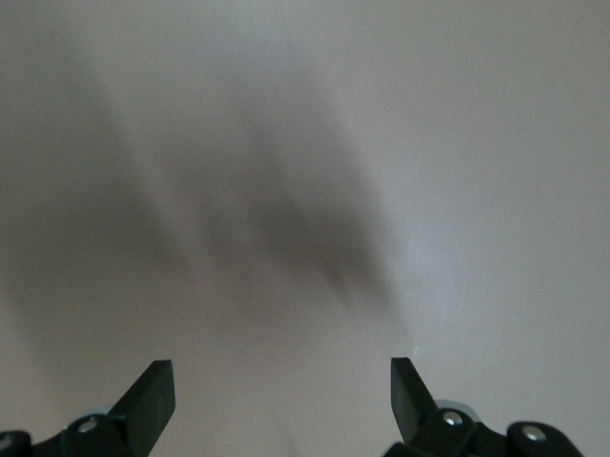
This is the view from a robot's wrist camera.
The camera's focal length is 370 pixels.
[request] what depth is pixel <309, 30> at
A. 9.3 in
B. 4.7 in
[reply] A. 9.3 in
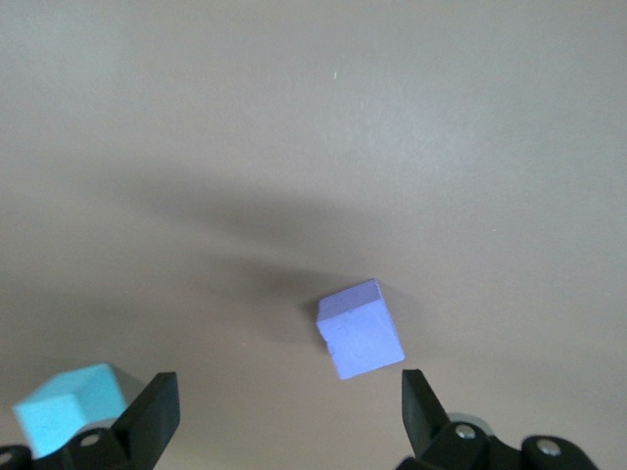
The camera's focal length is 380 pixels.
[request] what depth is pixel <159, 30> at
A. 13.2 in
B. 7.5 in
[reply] A. 13.2 in
